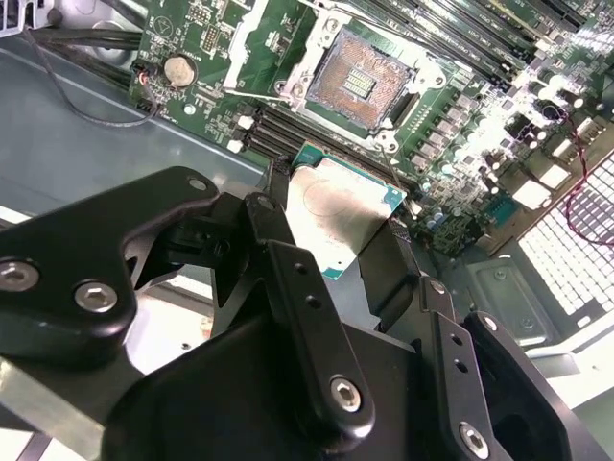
(1) What distance separates the spot at pixel (196, 215) from the camera?
Solution: 10.3 centimetres
(2) How far back is the spot at pixel (495, 244) relative to the spot at pixel (467, 371), as seen by the camera?
Solution: 22.1 centimetres
(3) What is the distance between the camera and the spot at pixel (581, 126)?
Solution: 26.1 centimetres
(4) The spot at pixel (581, 126) from the spot at pixel (412, 178), distance?
Solution: 11.9 centimetres
(5) What is the depth value of the spot at pixel (189, 96)?
Solution: 27.2 centimetres
(6) What's the z-distance of the spot at pixel (346, 328) from the camera?
Solution: 9.0 centimetres
(7) What's the depth to the spot at pixel (412, 178)?
Solution: 30.4 centimetres
(8) I'd like to know the distance between the spot at pixel (495, 244) and the spot at pixel (467, 371).
Solution: 25.1 centimetres
